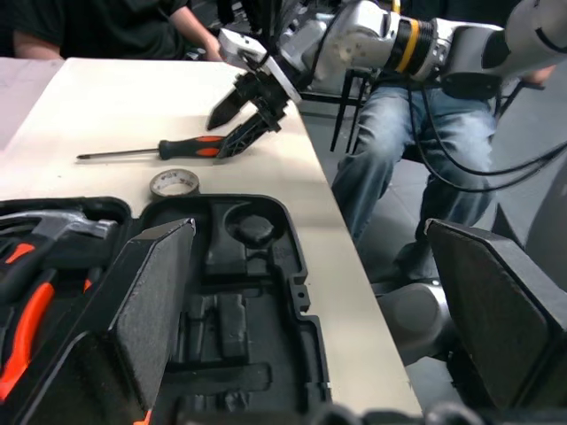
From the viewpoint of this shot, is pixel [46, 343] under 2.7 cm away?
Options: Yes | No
No

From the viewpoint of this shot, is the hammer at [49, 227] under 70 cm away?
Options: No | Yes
Yes

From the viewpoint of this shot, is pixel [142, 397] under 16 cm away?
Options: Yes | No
Yes

